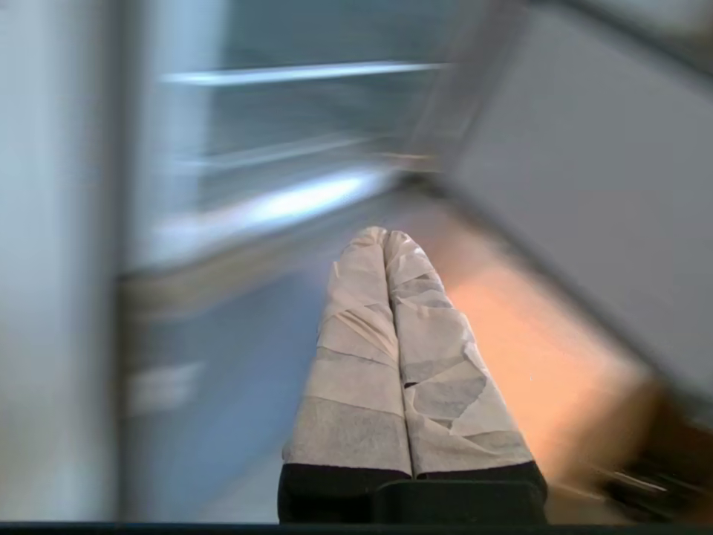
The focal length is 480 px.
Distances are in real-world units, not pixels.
### Q: distance between point [24, 422] and point [134, 122]? Round it. Reply in plain English.
Roughly 39 centimetres.

### What's the depth to point [163, 292]? Round it. Reply in plain English.
Close to 56 centimetres.

### Looking at this photo, what's the depth of point [311, 37]? Round it. Reply in plain English.
It's roughly 55 centimetres from the lens.

### whether point [215, 221] is farther from the viewer than point [169, 200]
Yep

### What is the depth value of point [168, 306]? Round it. Reply in plain English.
55 centimetres.

### what is distance of point [134, 122] to the camera
Round it. Reply in plain English.
Approximately 42 centimetres.

### Need depth of point [24, 422] from the camera. Round it. Reply in plain English.
It's 56 centimetres away.

